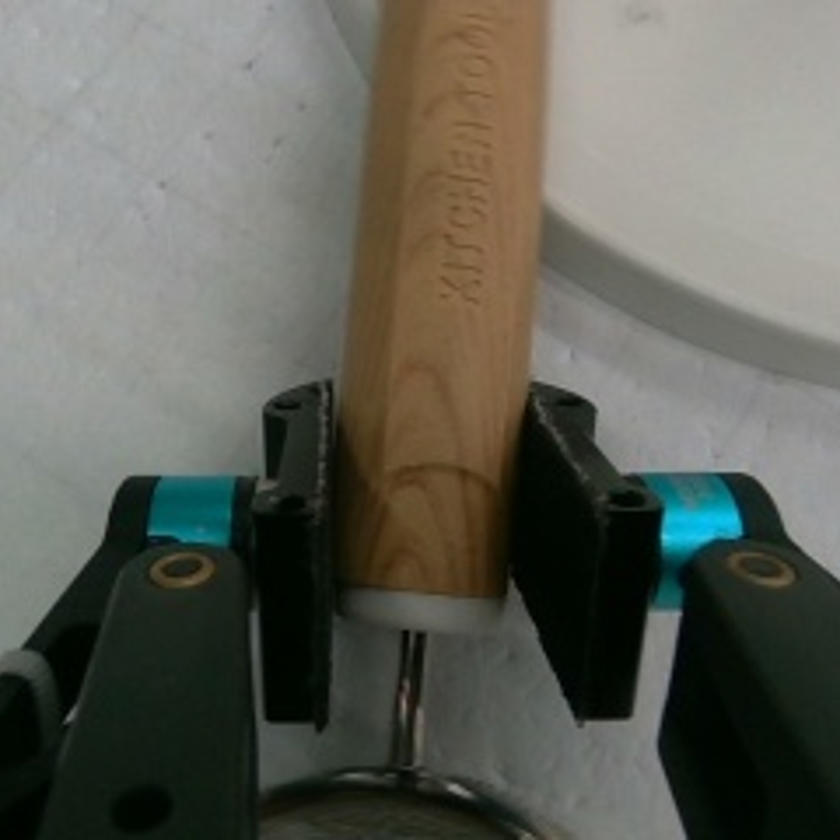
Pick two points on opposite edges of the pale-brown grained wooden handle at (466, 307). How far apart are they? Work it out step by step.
Physical size ≈ 2.0 cm
Opposite edges: (352, 297), (530, 314)
Size in the image = sqrt((530 - 352)^2 + (314 - 297)^2) = 179 px
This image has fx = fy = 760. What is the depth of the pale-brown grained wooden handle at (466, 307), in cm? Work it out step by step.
Depth = focal length * physical size / size in the image = 760 * 2.0 / 179 = 8.5 cm
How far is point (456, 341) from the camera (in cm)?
8.3
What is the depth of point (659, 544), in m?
0.070
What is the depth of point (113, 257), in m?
0.121
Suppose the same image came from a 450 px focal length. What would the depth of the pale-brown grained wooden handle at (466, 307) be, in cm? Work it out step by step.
Depth = focal length * physical size / size in the image = 450 * 2.0 / 179 = 5.0 cm
